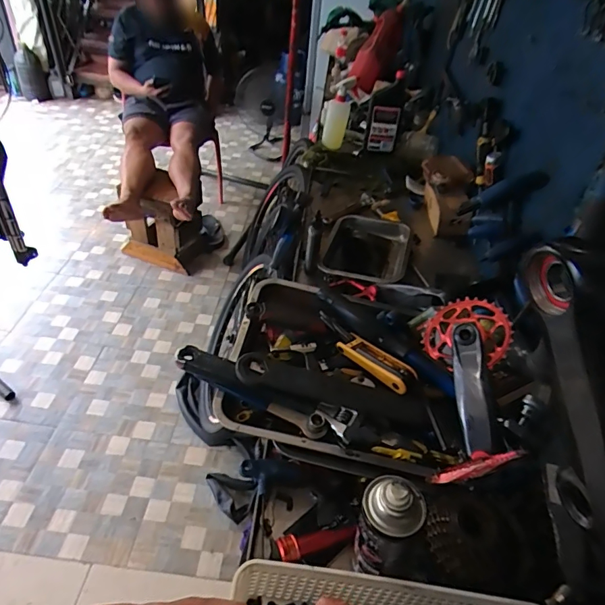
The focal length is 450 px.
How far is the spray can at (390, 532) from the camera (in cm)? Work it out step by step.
Opposite edges: (390, 475), (390, 576)
Real size ~ 10.7 cm
Size in pixels = 576 - 475 = 101 px
Distance from the camera = focal length * real size / size in pixels = 450 * 10.7 / 101 = 47.7 cm
